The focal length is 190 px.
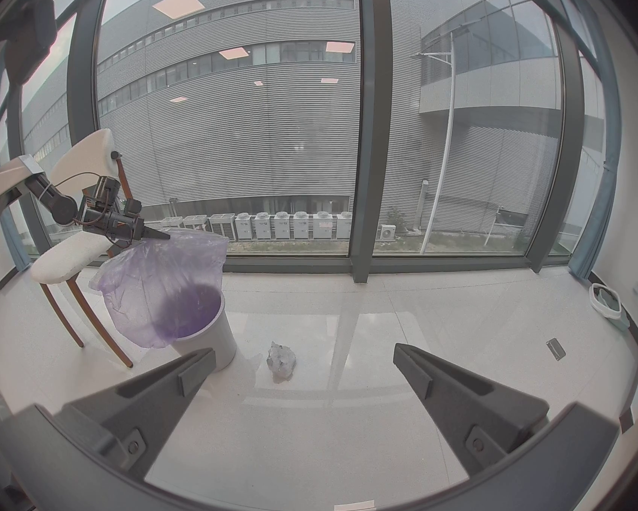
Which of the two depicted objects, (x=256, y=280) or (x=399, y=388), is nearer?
(x=399, y=388)

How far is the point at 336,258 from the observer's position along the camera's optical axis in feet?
3.38

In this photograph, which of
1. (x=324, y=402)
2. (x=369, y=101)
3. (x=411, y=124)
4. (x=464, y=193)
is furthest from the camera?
(x=464, y=193)

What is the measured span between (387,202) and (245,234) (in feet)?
2.43

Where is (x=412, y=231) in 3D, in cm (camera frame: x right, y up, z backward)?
(50.8, 12.6, -99.9)

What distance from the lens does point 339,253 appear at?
105.0 centimetres

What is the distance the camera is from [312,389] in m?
0.52

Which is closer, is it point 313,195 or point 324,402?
point 324,402

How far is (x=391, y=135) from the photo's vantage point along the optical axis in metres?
0.74

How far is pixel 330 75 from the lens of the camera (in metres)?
0.61

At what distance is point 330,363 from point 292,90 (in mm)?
1034

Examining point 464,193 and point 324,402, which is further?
point 464,193

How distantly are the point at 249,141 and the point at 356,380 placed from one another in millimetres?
1004

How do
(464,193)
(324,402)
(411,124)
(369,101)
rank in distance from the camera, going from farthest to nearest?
(464,193) > (411,124) > (369,101) > (324,402)

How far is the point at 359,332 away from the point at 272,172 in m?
0.77

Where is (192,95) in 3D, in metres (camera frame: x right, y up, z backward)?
(-0.544, 0.707, -0.598)

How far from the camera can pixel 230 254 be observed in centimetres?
103.1

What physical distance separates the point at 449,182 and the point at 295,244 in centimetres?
86.7

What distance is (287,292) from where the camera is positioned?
87.6 cm

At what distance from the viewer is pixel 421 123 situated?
0.71 meters

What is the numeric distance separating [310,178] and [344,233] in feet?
1.06

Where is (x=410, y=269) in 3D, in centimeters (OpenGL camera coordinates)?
(50.1, -7.5, -101.6)

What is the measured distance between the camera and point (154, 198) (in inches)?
33.07
